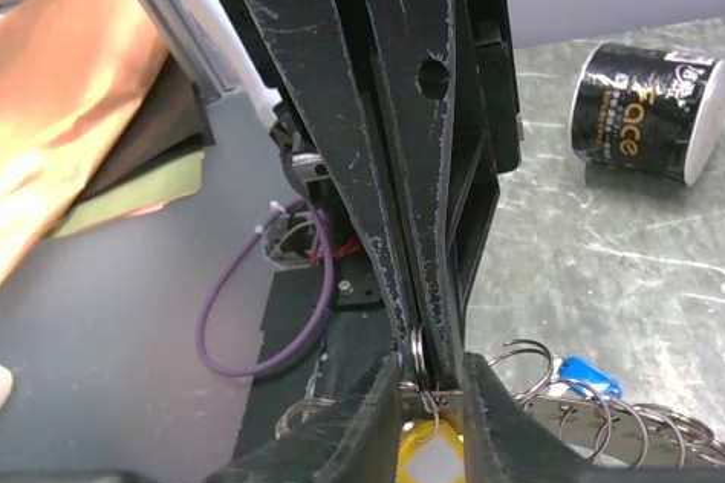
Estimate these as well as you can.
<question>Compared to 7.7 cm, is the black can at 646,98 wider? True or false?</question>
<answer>True.</answer>
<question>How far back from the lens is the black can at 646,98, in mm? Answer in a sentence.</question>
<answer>From where the picture was taken, the black can at 646,98 is about 463 mm away.</answer>
